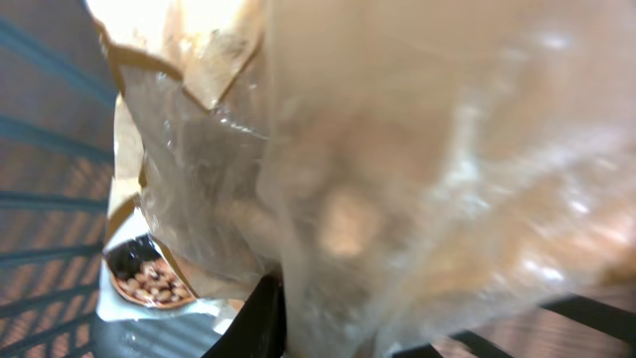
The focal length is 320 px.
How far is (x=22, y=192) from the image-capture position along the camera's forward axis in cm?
29.9

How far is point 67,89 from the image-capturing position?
308 millimetres

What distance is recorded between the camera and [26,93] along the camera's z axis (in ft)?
0.999

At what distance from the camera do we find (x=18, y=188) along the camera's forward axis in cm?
29.8

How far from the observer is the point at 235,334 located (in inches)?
2.43
